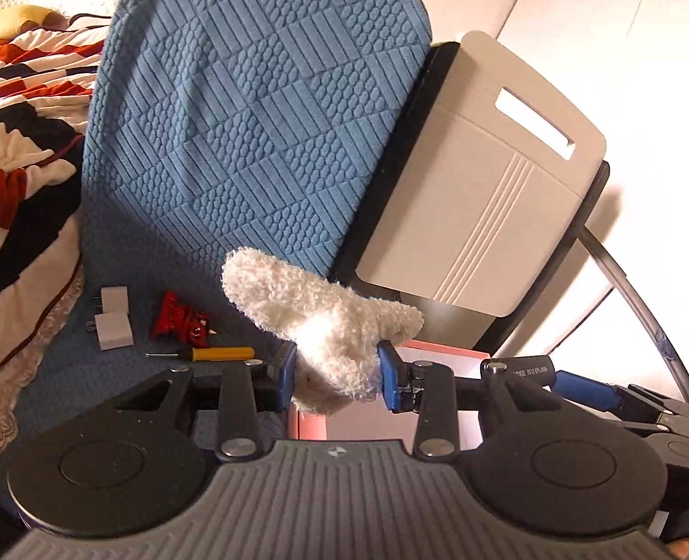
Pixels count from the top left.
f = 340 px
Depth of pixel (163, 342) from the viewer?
16.7 inches

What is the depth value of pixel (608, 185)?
18.9 inches

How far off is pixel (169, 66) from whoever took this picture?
10.3 inches

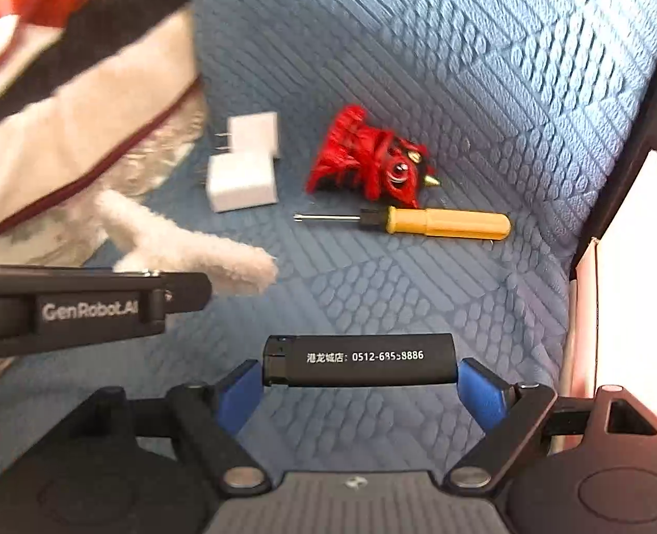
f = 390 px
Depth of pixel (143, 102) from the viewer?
10.6 inches

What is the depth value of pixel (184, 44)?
11.1 inches

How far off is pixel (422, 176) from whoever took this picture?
10.6 inches

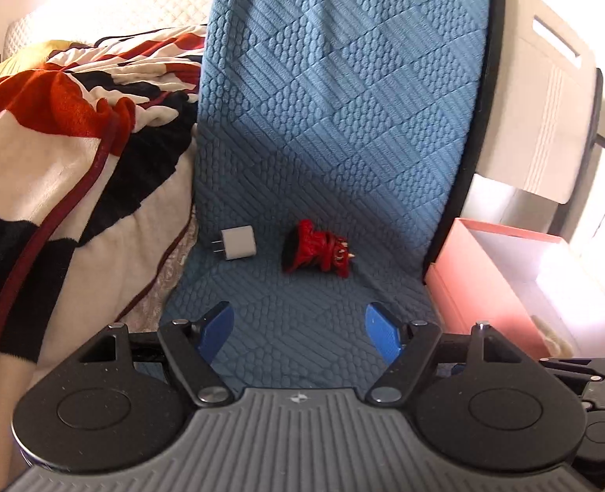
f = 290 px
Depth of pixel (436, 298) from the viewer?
15.4 inches

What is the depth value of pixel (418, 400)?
2.3 inches

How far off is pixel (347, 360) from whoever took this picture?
11.8 inches

